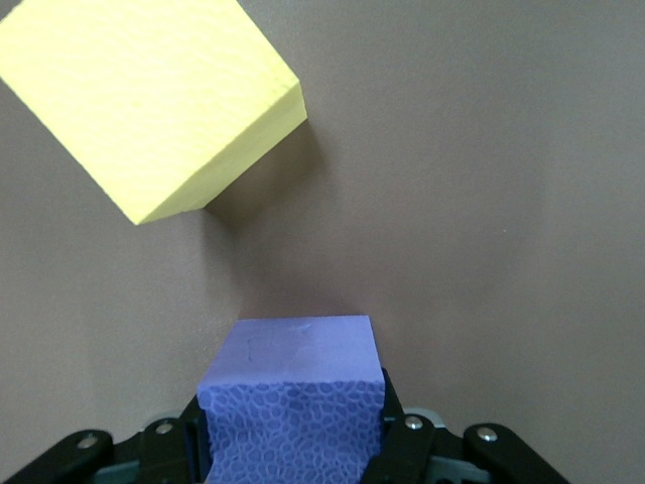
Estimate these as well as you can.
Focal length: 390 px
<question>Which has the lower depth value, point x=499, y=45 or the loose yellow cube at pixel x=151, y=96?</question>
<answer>loose yellow cube at pixel x=151, y=96</answer>
